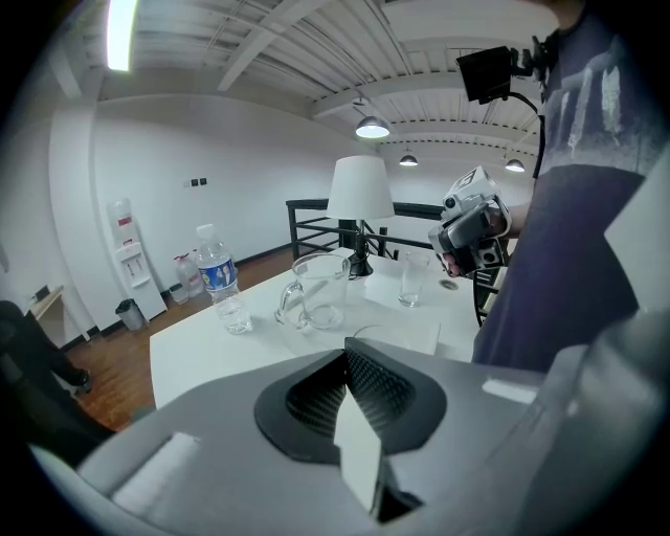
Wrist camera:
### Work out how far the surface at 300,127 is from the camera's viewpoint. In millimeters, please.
Close to 2370 mm.

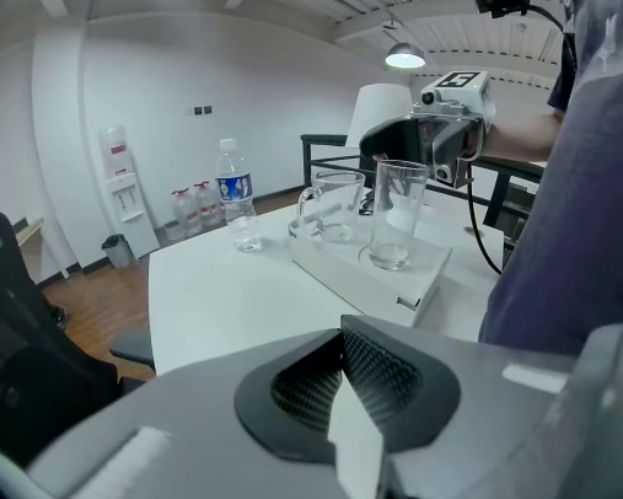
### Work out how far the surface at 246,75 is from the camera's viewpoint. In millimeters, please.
Close to 1746 mm.

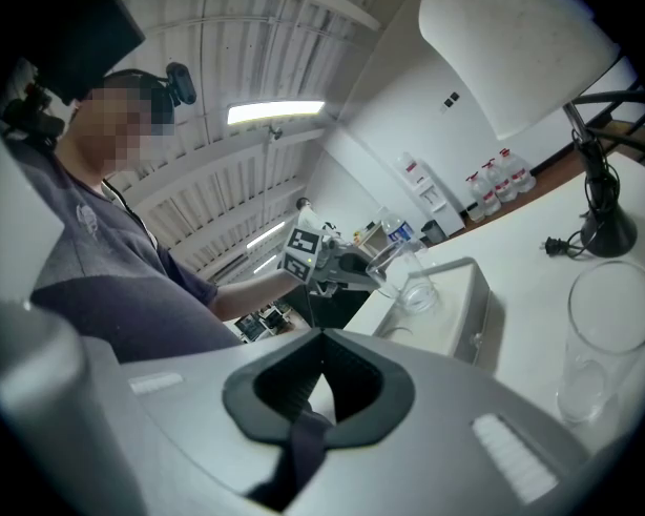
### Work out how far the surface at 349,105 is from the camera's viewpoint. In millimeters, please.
Close to 1855 mm.

